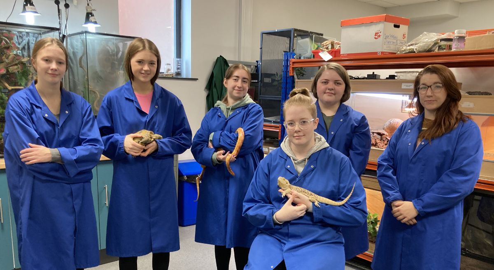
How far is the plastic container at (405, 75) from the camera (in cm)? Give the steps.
Opposite edges: (394, 72), (418, 72)
True size ≈ 20.7 cm
Size in pixels = 418 − 394 = 24 px
Focal length ≈ 350 px
Depth = focal length × true size / size in pixels = 350 × 20.7 / 24 = 301.9 cm
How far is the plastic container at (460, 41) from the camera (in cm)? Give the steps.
Opposite edges: (460, 29), (457, 50)
True size ≈ 14.9 cm
Size in pixels = √((460 − 457)² + (50 − 29)²) = 21 px
Depth = focal length × true size / size in pixels = 350 × 14.9 / 21 = 248.3 cm
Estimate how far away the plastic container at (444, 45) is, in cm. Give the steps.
Opposite edges: (437, 44), (452, 44)
True size ≈ 10.5 cm
Size in pixels = 452 − 437 = 15 px
Depth = focal length × true size / size in pixels = 350 × 10.5 / 15 = 245.0 cm
